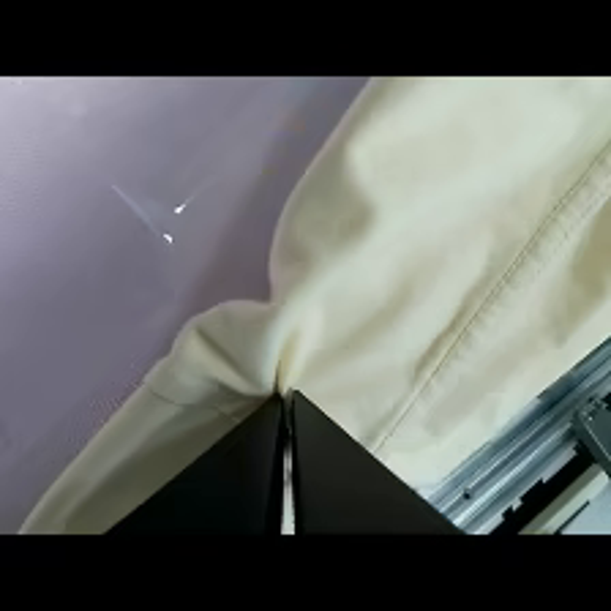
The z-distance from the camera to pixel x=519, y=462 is 56.6 centimetres.
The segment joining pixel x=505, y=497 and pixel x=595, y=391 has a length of 12.7 centimetres.
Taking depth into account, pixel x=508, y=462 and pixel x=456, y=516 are 6.4 centimetres apart.
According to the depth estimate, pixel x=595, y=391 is 59.0 centimetres from the camera.
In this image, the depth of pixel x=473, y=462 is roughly 52.2 centimetres.
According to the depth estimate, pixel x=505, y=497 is 57.4 centimetres from the camera.
